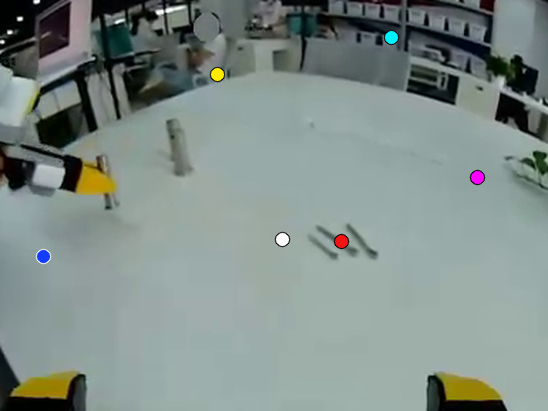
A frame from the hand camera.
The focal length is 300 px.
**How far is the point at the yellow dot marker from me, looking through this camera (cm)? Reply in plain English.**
Somewhere near 234.1 centimeters.

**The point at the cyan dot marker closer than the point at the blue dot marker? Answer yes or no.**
no

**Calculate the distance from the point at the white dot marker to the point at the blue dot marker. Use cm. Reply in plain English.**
~27.3 centimeters

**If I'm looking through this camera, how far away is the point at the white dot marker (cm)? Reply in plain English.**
The depth is 29.1 centimeters.

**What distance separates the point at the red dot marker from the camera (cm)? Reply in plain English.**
Approximately 28.7 centimeters.

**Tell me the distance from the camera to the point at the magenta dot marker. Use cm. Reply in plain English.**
About 42.6 centimeters.

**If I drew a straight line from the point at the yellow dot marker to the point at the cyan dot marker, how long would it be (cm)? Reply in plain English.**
I'd say 340.8 centimeters.

